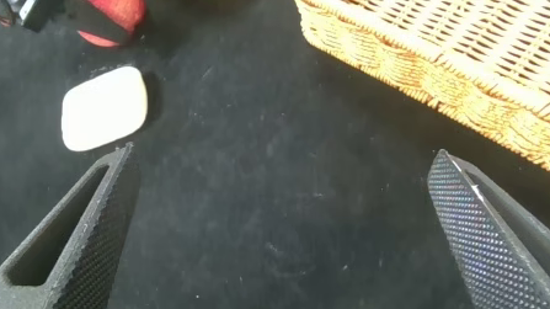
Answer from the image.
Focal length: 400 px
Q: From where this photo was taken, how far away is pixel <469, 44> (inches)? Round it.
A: 11 in
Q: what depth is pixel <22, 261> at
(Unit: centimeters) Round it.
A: 8 cm
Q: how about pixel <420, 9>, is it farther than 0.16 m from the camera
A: Yes
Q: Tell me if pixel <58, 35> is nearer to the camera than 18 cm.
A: No
